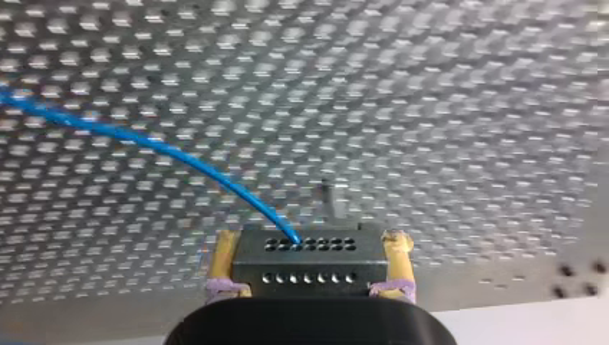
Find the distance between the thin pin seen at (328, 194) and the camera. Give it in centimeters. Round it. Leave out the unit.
34

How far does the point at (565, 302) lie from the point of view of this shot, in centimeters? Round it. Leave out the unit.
42

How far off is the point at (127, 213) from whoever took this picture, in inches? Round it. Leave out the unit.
14

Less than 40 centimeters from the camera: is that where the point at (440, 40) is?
Yep

